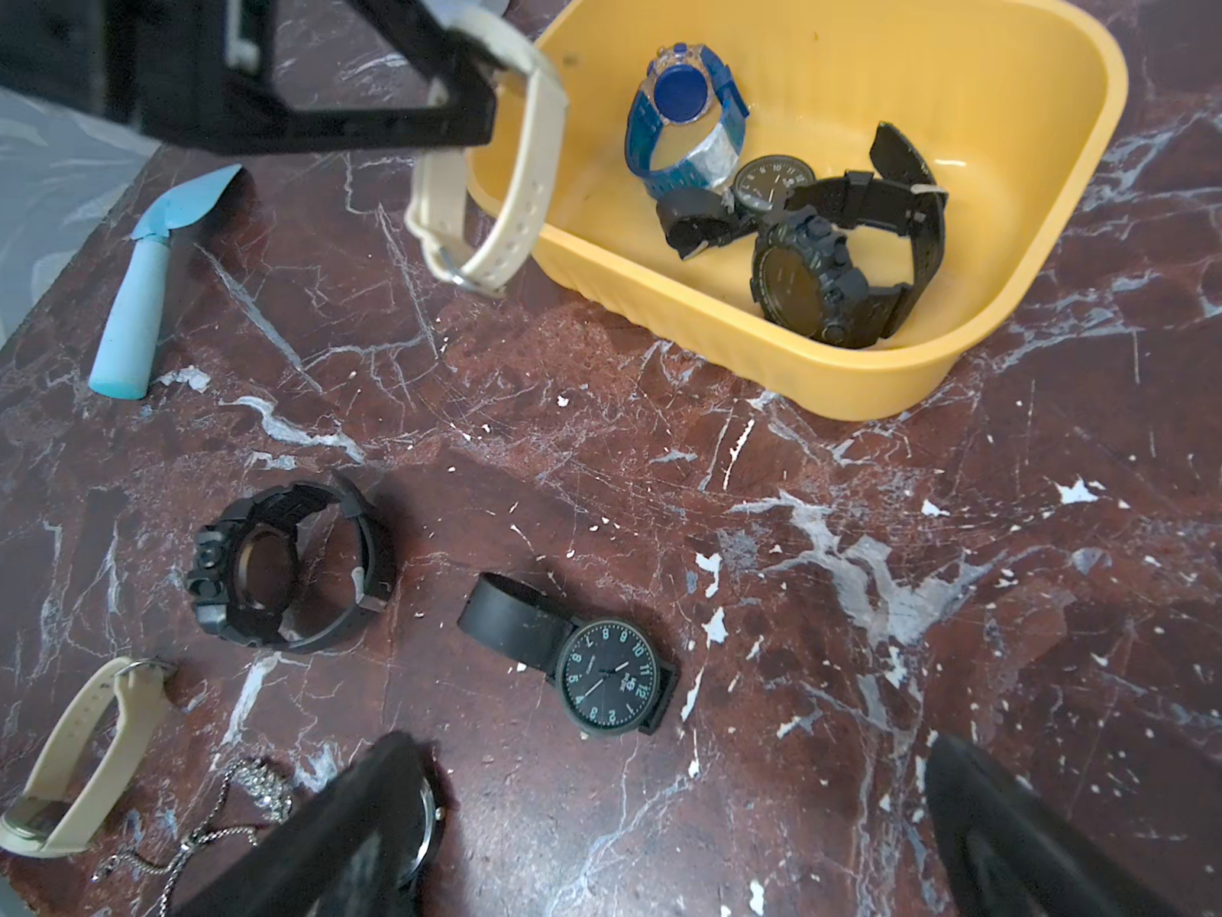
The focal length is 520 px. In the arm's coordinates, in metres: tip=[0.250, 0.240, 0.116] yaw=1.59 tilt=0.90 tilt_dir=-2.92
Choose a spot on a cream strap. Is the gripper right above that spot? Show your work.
Cream strap: pixel (127, 682)
Spot straight below the gripper: (742, 732)
Gap right in the image ≈ -0.285 m
Gap up in the image ≈ 0.014 m
Image right, in the arm's axes = (cos(yaw), sin(yaw)) = (cos(1.59), sin(1.59)) = (-0.019, 1.000)
Image up, in the arm's axes = (-sin(yaw), cos(yaw)) = (-1.000, -0.019)
Move = gap right × image right + gap up × image up = -0.285 × (-0.019, 1.000) + 0.014 × (-1.000, -0.019) = (-0.009, -0.285) m
New position = tip + move = (0.250, 0.240) + (-0.009, -0.285) = (0.241, -0.045) m
Length of the move = √((-0.009)² + (-0.285)²) = 0.285 m
Lined up (within 0.02 m)? 0.285 ≥ 0.02, so no
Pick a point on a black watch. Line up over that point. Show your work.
Black watch: pixel (244, 575)
Spot straight below the gripper: (742, 732)
Gap right in the image ≈ -0.209 m
Gap up in the image ≈ 0.054 m
Image right, in the arm's axes = (cos(yaw), sin(yaw)) = (cos(1.59), sin(1.59)) = (-0.019, 1.000)
Image up, in the arm's axes = (-sin(yaw), cos(yaw)) = (-1.000, -0.019)
Move = gap right × image right + gap up × image up = -0.209 × (-0.019, 1.000) + 0.054 × (-1.000, -0.019) = (-0.050, -0.210) m
New position = tip + move = (0.250, 0.240) + (-0.050, -0.210) = (0.200, 0.030) m
Length of the move = √((-0.050)² + (-0.210)²) = 0.216 m
Already lined up (within 0.02 m)? 0.216 ≥ 0.02, so no
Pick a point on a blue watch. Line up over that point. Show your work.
Blue watch: pixel (687, 87)
Spot straight below the gripper: (742, 732)
Gap right in the image ≈ -0.011 m
Gap up in the image ≈ 0.296 m
Image right, in the arm's axes = (cos(yaw), sin(yaw)) = (cos(1.59), sin(1.59)) = (-0.019, 1.000)
Image up, in the arm's axes = (-sin(yaw), cos(yaw)) = (-1.000, -0.019)
Move = gap right × image right + gap up × image up = -0.011 × (-0.019, 1.000) + 0.296 × (-1.000, -0.019) = (-0.296, -0.017) m
New position = tip + move = (0.250, 0.240) + (-0.296, -0.017) = (-0.046, 0.223) m
Length of the move = √((-0.296)² + (-0.017)²) = 0.296 m
Already lined up (within 0.02 m)? 0.296 ≥ 0.02, so no
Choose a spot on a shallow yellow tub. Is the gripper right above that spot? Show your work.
Shallow yellow tub: pixel (998, 81)
Spot straight below the gripper: (742, 732)
Gap right in the image ≈ 0.122 m
Gap up in the image ≈ 0.230 m
Image right, in the arm's axes = (cos(yaw), sin(yaw)) = (cos(1.59), sin(1.59)) = (-0.019, 1.000)
Image up, in the arm's axes = (-sin(yaw), cos(yaw)) = (-1.000, -0.019)
Move = gap right × image right + gap up × image up = 0.122 × (-0.019, 1.000) + 0.230 × (-1.000, -0.019) = (-0.232, 0.118) m
New position = tip + move = (0.250, 0.240) + (-0.232, 0.118) = (0.018, 0.358) m
Length of the move = √((-0.232)² + 0.118²) = 0.260 m
Lined up (within 0.02 m)? 0.260 ≥ 0.02, so no
